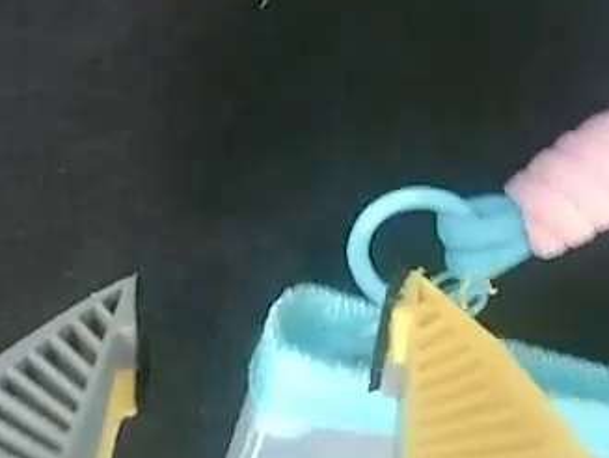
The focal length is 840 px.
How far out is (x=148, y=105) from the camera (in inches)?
5.08

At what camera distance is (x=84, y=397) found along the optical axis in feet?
0.343

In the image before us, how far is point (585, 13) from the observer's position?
12.8 cm

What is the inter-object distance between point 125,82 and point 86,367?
4.4 cm

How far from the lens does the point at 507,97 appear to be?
0.437ft

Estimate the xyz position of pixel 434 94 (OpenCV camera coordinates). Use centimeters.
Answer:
(2.0, -2.1, 13.2)

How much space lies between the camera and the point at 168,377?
15.2 centimetres

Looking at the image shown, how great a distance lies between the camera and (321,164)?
13.6cm

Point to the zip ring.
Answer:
[362,241]

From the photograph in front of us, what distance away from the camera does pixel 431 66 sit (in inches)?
5.12

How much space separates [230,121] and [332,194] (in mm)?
21

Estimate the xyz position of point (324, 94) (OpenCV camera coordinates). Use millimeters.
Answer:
(3, -21, 131)

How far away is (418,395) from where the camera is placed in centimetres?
11.0

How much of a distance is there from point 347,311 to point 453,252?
0.020 metres

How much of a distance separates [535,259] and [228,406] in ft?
0.196
